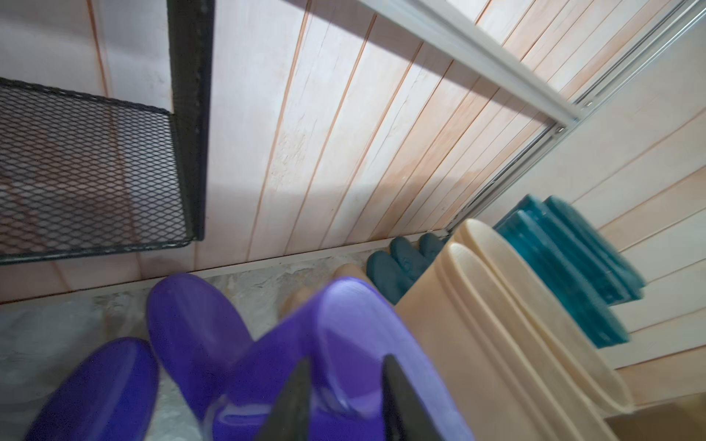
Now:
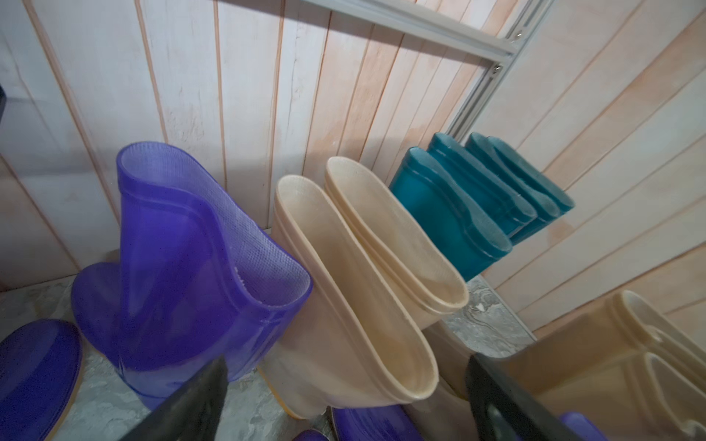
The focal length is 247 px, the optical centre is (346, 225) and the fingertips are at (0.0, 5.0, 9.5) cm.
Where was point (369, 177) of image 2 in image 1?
[504, 245]
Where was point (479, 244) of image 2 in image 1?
[599, 328]
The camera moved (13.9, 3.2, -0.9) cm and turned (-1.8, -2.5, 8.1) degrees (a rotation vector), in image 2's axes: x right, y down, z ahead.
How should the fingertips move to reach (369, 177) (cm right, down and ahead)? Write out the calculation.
In image 1: (504, 245)
Lens distortion: small
Without the rotation = (504, 245) rotated by (1.8, 2.5, -8.1) degrees = (520, 214)
Parallax in x = 520 - 369 = 151 px
Pixels from centre = 520 - 346 = 174 px
Depth = (focal length × move right - pixels from centre × move ahead) / parallax = (247 × 13.9 - 174 × (-0.9)) / 151 = (3433.3 - (-156.6)) / 151 = 3589.9 / 151 = 23.8 cm
Right of the camera ≈ 2.2 cm
Down from the camera ≈ -4.3 cm
From the fingertips = (right, down, depth) - fingertips = (2.2, -4.3, 23.8) - (0.0, 5.0, 9.5) = (2.2, -9.3, 14.3) cm
Would the fingertips close on that exact spot? no
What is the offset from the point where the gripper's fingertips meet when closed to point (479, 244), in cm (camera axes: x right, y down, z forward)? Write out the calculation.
In image 1: (599, 328)
Lens distortion: small
Without the rotation = (599, 328) rotated by (1.8, 2.5, -8.1) degrees = (631, 285)
Parallax in x = 631 - 479 = 152 px
Pixels from centre = 631 - 346 = 285 px
Depth = (focal length × move right - pixels from centre × move ahead) / parallax = (247 × 13.9 - 285 × (-0.9)) / 152 = (3433.3 - (-256.5)) / 152 = 3689.8 / 152 = 24.3 cm
Right of the camera = (x - centre x) × depth / focal length = (479 - 346) × 24.3 / 247 = 13.1 cm
Down from the camera = (y - centre y) × depth / focal length = (244 - 225) × 24.3 / 247 = 1.9 cm
From the fingertips = (right, down, depth) - fingertips = (13.1, 1.9, 24.3) - (0.0, 5.0, 9.5) = (13.1, -3.1, 14.8) cm
Would the fingertips close on that exact spot? no
